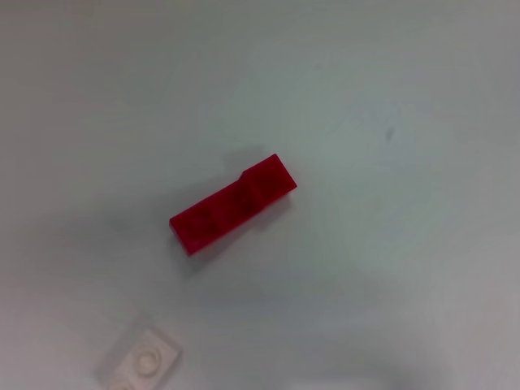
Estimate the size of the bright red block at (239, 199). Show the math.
Physical size ≈ 4.8 cm
Edges: (179, 238), (285, 170)
Size in pixels = sqrt((285 - 179)^2 + (238 - 170)^2) = 126 px
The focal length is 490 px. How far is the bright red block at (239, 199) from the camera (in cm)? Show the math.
Distance from the camera = focal length * physical size / size in pixels = 490 * 4.8 / 126 = 18.7 cm
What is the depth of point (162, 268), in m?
0.20
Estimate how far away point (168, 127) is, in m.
0.20
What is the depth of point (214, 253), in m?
0.20
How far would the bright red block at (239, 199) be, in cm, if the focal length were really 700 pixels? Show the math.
Distance from the camera = focal length * physical size / size in pixels = 700 * 4.8 / 126 = 26.7 cm
